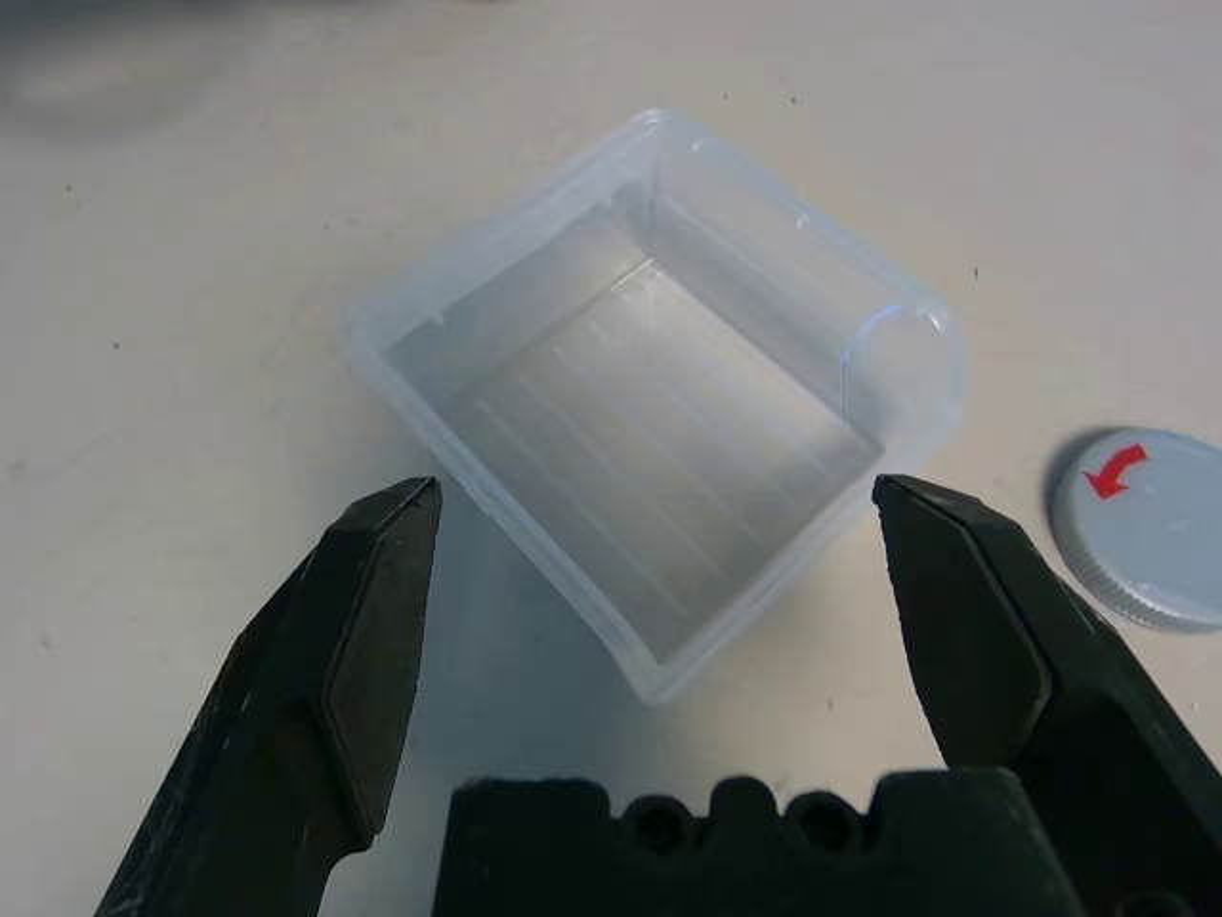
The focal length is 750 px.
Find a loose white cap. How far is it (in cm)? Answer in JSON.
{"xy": [1144, 528], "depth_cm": 17.2}
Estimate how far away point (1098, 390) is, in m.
0.203
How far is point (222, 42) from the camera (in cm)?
29.2
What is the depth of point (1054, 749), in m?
0.080
